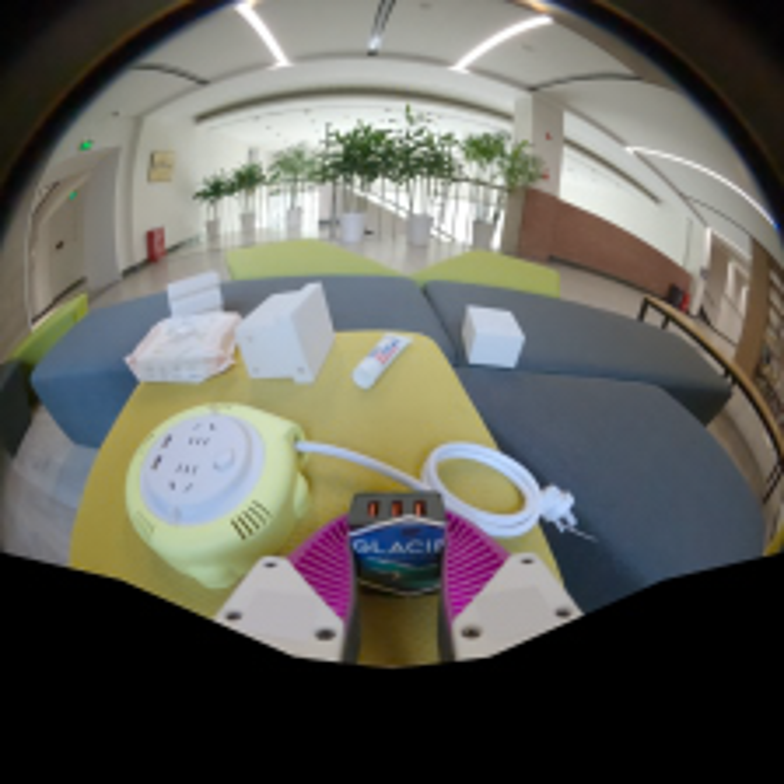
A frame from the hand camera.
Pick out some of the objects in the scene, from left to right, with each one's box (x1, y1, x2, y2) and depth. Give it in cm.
red fire extinguisher: [147, 228, 164, 262], 328.4 cm
white box: [168, 273, 224, 315], 44.8 cm
green potted plant: [192, 172, 231, 242], 410.9 cm
green potted plant: [231, 161, 266, 234], 418.1 cm
white box: [238, 284, 332, 382], 27.9 cm
green potted plant: [270, 144, 318, 231], 433.4 cm
green potted plant: [326, 122, 392, 245], 285.2 cm
white tube: [354, 332, 410, 388], 35.4 cm
green potted plant: [392, 105, 458, 245], 305.5 cm
white box: [462, 304, 525, 368], 43.9 cm
green potted plant: [462, 133, 508, 248], 299.5 cm

